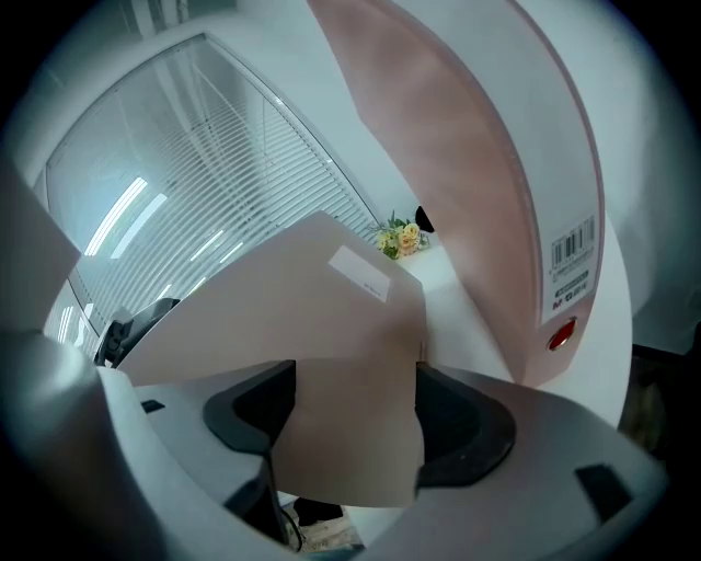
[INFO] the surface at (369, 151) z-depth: 0.542 meters
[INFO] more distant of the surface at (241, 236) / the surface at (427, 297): the surface at (241, 236)
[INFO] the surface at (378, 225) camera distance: 0.595 meters
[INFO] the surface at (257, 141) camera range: 0.438 meters
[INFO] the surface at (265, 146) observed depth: 0.452 meters
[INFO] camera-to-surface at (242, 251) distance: 0.453 meters
